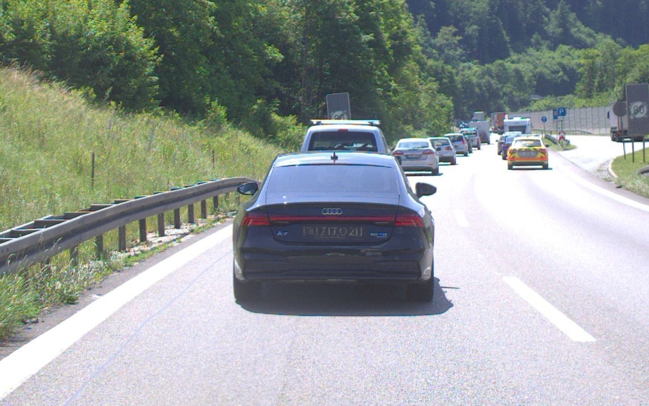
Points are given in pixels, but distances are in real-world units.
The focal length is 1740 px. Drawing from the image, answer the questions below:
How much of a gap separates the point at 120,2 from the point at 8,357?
186ft

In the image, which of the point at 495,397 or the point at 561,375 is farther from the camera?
the point at 561,375

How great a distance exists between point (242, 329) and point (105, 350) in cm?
177

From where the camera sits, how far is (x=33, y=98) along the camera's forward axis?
41.8 m

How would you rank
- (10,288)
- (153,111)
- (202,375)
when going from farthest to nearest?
(153,111), (10,288), (202,375)

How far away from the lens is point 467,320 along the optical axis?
1490 centimetres

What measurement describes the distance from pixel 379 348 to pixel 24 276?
111 inches

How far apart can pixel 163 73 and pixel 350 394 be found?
5932cm

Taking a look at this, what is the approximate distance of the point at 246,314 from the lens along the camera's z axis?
15310 mm

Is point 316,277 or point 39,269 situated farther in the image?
point 316,277

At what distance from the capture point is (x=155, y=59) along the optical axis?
225 feet

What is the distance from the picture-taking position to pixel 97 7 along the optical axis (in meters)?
67.2

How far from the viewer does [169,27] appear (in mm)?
74647

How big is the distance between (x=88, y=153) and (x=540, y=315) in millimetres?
26010

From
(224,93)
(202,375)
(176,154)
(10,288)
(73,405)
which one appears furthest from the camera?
(224,93)

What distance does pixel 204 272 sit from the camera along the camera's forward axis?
2008cm

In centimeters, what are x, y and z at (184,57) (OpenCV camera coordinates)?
(-618, -638, 7668)

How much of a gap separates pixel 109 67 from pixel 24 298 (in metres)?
55.4

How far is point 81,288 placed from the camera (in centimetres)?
1619

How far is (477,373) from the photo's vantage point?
11580 millimetres

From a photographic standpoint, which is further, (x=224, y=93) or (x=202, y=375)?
(x=224, y=93)

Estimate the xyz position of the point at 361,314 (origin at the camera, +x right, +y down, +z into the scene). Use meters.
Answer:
(0.33, 0.97, 15.27)

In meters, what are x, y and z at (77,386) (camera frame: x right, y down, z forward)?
(-1.55, 1.14, 10.93)
